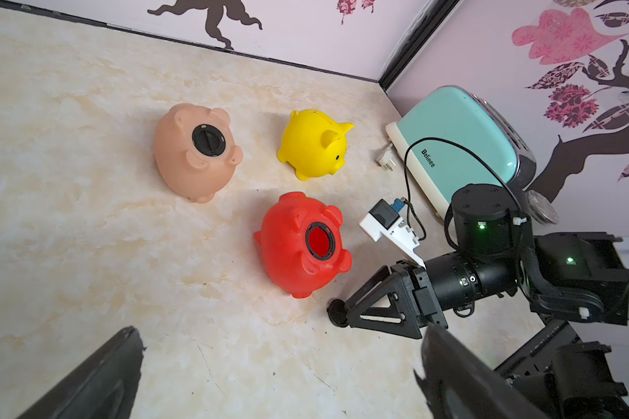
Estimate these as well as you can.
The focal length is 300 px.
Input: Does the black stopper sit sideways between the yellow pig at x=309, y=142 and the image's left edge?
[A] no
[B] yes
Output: [B]
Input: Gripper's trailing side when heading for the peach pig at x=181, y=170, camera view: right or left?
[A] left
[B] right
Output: [B]
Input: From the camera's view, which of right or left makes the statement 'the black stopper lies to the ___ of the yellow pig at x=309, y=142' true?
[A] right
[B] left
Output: [B]
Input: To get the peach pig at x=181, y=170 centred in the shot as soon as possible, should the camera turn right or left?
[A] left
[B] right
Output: [A]
